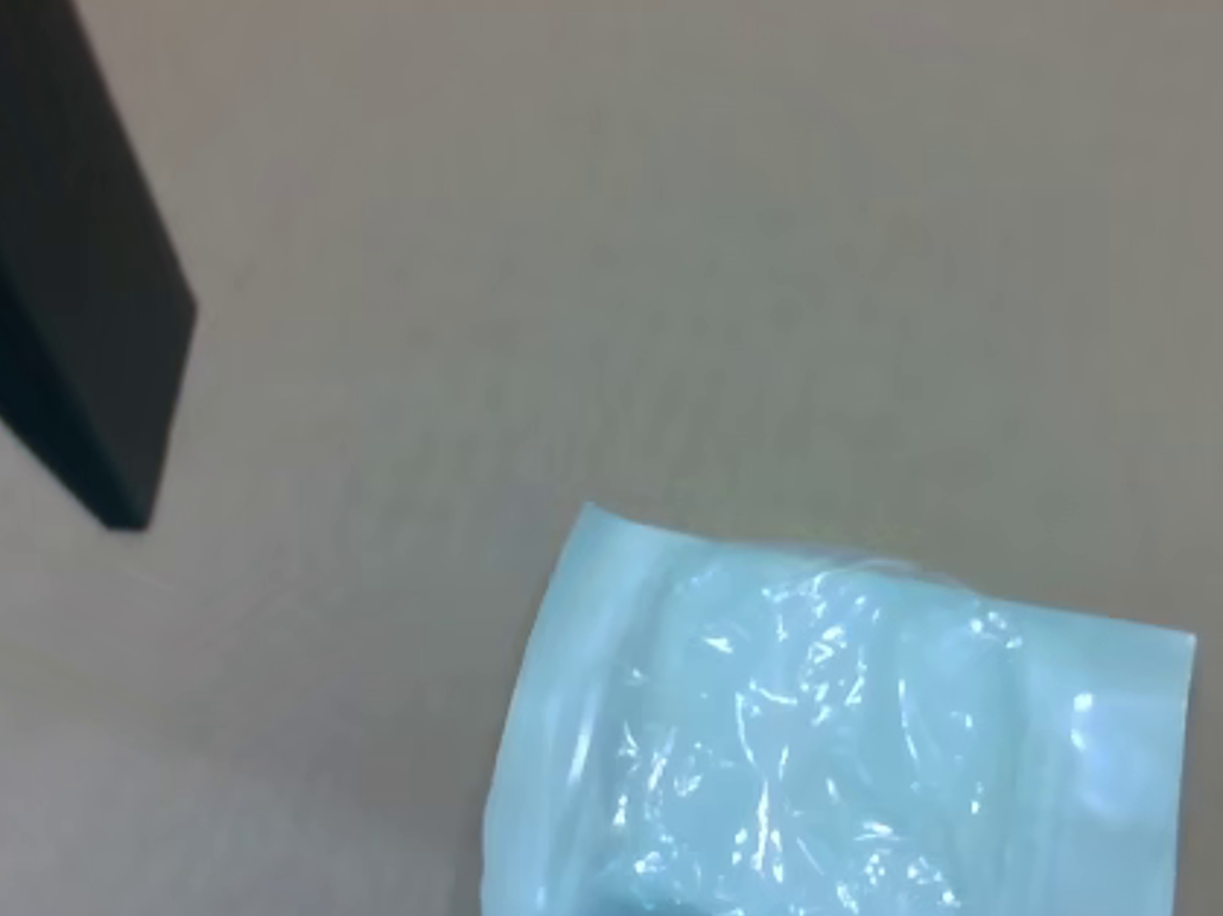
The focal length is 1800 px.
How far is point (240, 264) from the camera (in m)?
0.273
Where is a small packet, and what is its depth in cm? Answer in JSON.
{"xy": [830, 829], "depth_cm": 20.8}
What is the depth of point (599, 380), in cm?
26.8
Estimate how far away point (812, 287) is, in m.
0.279
